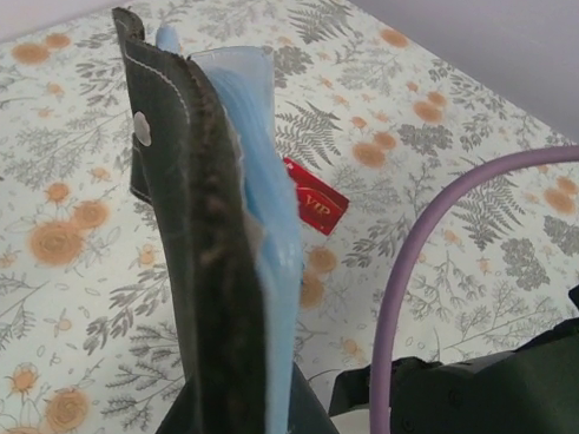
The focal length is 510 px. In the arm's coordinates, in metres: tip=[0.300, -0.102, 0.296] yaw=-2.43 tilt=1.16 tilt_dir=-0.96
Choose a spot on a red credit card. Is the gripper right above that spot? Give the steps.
Red credit card: pixel (322, 203)
Where the gripper would land: below the picture
Offset right in the picture ~ 0.145 m
Offset up in the picture ~ 0.313 m
Picture right, in the arm's axes = (cos(yaw), sin(yaw)) = (cos(-2.43), sin(-2.43)) = (-0.757, -0.653)
Picture up, in the arm's axes = (-sin(yaw), cos(yaw)) = (0.653, -0.757)
Move = offset right * picture right + offset up * picture up = 0.145 * (-0.757, -0.653) + 0.313 * (0.653, -0.757) = (0.095, -0.332) m
Goal = tip + move = (0.300, -0.102) + (0.095, -0.332) = (0.395, -0.434) m
Distance to move = sqrt(0.095**2 + (-0.332)**2) = 0.345 m
Lined up (within 0.02 m)? 0.345 >= 0.02, so no
